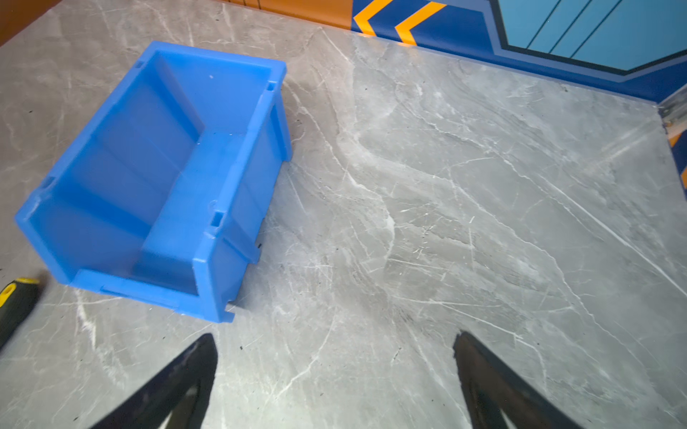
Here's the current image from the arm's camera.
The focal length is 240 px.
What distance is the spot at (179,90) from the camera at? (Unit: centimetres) 29.6
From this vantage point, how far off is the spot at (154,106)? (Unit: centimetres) 26.7
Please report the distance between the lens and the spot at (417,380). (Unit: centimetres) 23.9
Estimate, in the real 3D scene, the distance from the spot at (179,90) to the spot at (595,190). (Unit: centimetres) 56.1
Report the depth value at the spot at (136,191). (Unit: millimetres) 260
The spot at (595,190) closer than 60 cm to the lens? Yes.
